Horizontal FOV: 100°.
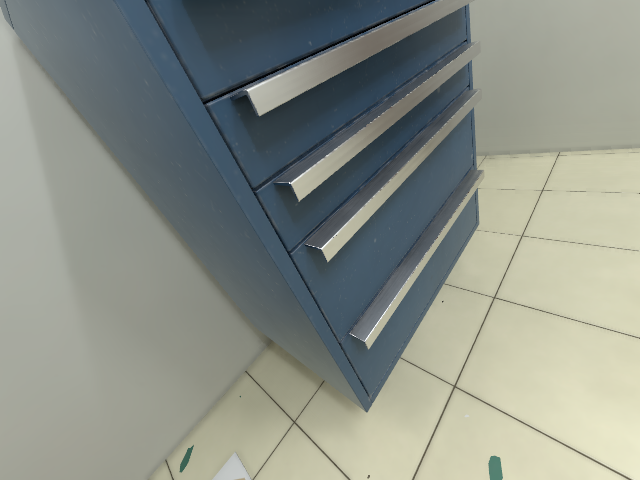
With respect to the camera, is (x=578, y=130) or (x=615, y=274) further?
(x=578, y=130)

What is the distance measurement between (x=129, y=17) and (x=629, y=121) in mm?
1624

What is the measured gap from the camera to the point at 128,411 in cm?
68.2

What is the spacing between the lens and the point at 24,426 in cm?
55.1

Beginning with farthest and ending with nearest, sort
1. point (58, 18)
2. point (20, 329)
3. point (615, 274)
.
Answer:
point (615, 274)
point (20, 329)
point (58, 18)

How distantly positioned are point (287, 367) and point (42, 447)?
574 mm

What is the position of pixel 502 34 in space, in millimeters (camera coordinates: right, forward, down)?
(766, 1119, -863)

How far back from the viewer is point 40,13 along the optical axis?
30.7cm

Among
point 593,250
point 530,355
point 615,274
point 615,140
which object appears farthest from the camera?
point 615,140

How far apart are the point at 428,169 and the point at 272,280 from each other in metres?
0.408

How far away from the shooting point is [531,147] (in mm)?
1300

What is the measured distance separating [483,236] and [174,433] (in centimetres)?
121.0

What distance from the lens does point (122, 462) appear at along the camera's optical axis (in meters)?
0.693

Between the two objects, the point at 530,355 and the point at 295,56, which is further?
the point at 530,355

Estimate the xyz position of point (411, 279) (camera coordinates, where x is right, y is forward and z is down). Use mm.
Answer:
(180, 523, 78)

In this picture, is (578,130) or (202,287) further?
(578,130)

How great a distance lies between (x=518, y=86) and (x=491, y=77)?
0.399ft

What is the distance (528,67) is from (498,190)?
0.523 metres

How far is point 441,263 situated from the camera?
708 mm

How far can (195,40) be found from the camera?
23.0 cm

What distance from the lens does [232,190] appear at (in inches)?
10.86

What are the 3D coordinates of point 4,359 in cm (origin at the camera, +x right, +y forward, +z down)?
(-61.0, 51.6, 23.1)

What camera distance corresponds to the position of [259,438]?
0.723 metres
